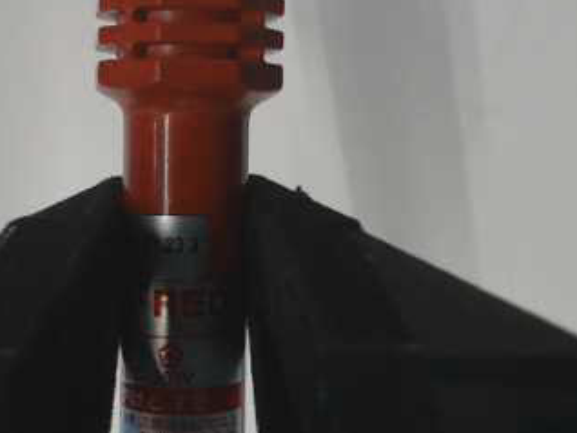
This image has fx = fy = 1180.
Input: Estimate the true distance between the soldering iron @ (185, 13) and pixel (320, 274). Roughly is fine.
Output: Around 2 inches
Input: How far into the scene is the soldering iron @ (185, 13), counting from the camera? Roughly is fine.
Output: Around 6 inches
Input: What's the depth of pixel (180, 107) in this frame? Roughly is fine.
Output: Around 6 inches
Input: From where this photo was taken, how far away is pixel (320, 274)? Roughly is fine.
Output: Around 4 inches
